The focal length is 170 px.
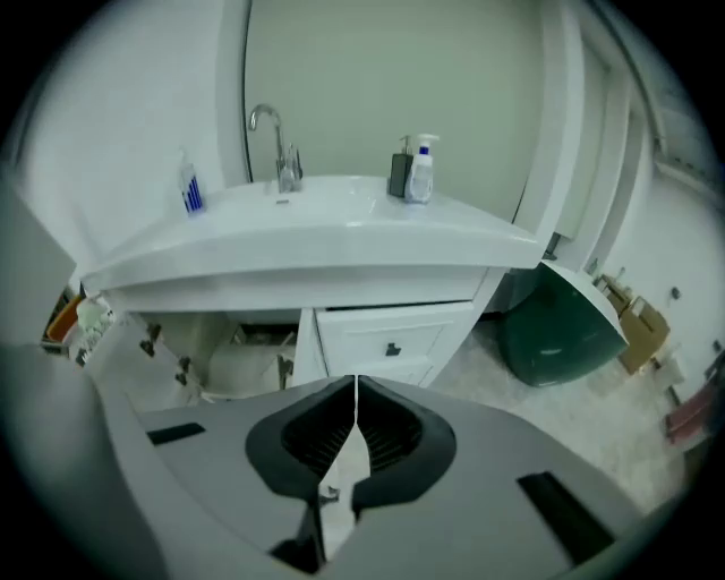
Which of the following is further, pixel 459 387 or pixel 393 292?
pixel 459 387

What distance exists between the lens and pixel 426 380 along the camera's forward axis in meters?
0.493

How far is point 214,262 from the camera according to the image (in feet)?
0.546

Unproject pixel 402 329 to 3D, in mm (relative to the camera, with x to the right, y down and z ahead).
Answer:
(80, 69, 312)

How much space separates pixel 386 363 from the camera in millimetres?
390

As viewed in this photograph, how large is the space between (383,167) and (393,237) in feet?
2.338

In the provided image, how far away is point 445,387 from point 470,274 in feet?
2.444

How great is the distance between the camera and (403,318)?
29.2 cm

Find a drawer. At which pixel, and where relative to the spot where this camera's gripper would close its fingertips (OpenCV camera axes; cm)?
(387, 341), offset (6.3, 4.5, 22.5)

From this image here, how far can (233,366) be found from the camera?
0.601 metres

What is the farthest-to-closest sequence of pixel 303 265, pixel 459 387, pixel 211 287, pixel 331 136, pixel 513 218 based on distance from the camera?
pixel 513 218 → pixel 459 387 → pixel 331 136 → pixel 211 287 → pixel 303 265

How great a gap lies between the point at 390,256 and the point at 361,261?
0.033 m

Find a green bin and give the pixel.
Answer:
(555, 330)

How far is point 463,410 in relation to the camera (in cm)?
5.8

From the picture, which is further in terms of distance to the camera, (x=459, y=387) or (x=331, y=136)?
(x=459, y=387)

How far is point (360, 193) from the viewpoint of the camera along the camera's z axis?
51.6cm

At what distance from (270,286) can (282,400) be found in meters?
0.205

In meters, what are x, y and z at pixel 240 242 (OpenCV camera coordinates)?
(-0.128, -0.053, 0.159)

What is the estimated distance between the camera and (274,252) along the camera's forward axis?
171mm
